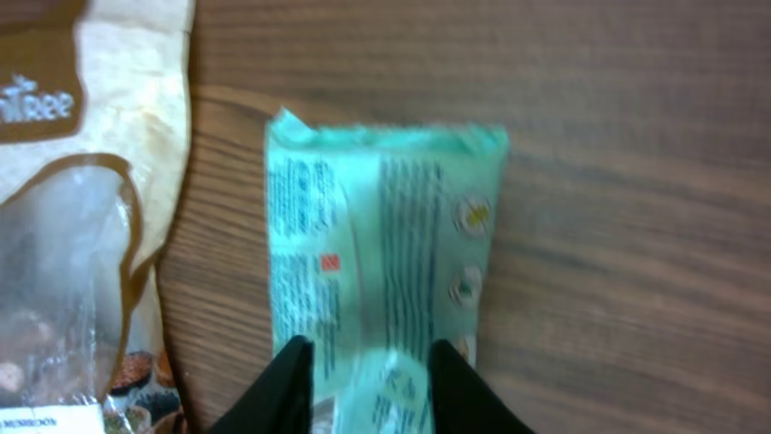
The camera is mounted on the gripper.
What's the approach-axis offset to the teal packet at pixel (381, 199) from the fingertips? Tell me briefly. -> The approach-axis offset between the TCP and the teal packet at pixel (381, 199) is 34 millimeters.
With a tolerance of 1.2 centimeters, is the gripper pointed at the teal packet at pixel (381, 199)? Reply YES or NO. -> NO
